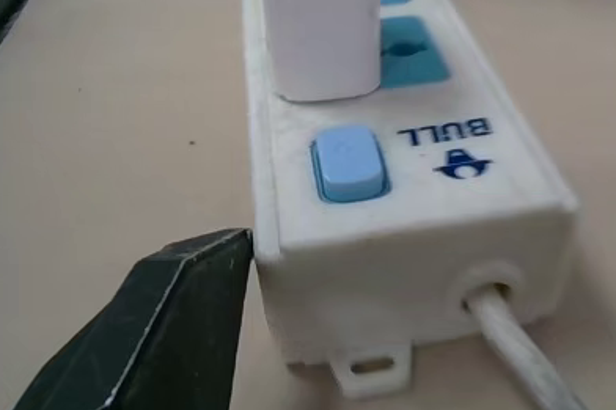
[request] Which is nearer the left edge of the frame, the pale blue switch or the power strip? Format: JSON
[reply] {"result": "the pale blue switch"}
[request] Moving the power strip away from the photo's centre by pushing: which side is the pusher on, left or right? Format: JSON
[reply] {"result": "left"}
